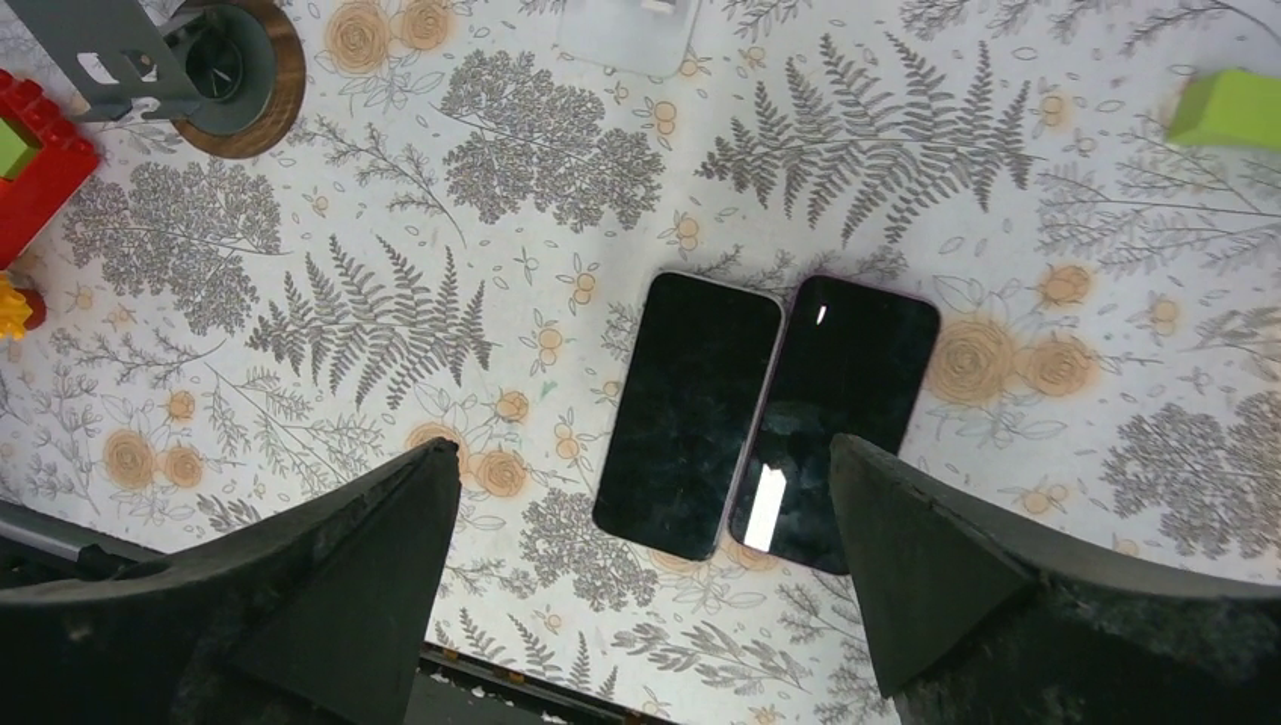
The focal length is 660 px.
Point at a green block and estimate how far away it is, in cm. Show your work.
Pixel: (1230, 104)
Edge pixels: (1223, 143), (1227, 71)
Apparent size = sqrt((1227 - 1223)^2 + (143 - 71)^2) = 72 px
Real size ≈ 2.9 cm
Distance = focal length * real size / apparent size = 660 * 2.9 / 72 = 26.6 cm
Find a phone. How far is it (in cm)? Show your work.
Pixel: (709, 325)
Edge pixels: (647, 546), (722, 284)
Apparent size = sqrt((722 - 647)^2 + (546 - 284)^2) = 273 px
Real size ≈ 14.4 cm
Distance = focal length * real size / apparent size = 660 * 14.4 / 273 = 34.8 cm
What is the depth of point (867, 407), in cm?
32.1
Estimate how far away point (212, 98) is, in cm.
36.6
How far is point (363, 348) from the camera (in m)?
0.377
